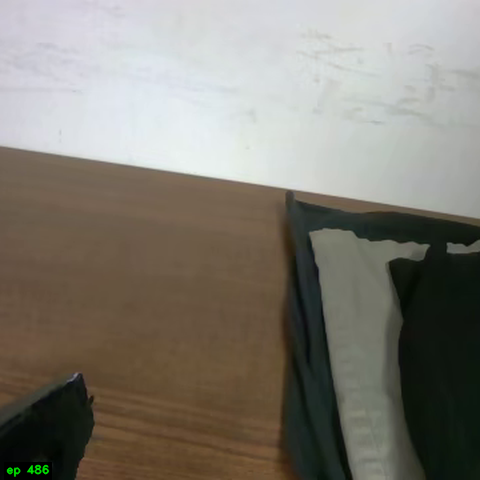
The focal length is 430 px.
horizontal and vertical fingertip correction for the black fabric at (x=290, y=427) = left: 0.2cm, down: 15.7cm
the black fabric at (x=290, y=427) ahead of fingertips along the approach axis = 13.2cm
